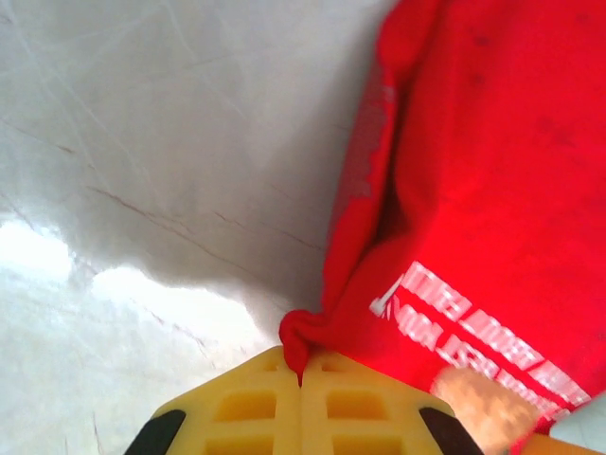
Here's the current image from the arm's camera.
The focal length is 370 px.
the surface at (x=18, y=275)-the surface at (x=597, y=126) closer to camera: the surface at (x=18, y=275)
the surface at (x=95, y=184)-the surface at (x=217, y=277) closer to camera: the surface at (x=95, y=184)
the surface at (x=288, y=400)-the surface at (x=235, y=319) closer to camera: the surface at (x=288, y=400)
range to the surface at (x=232, y=217): 9.6 cm
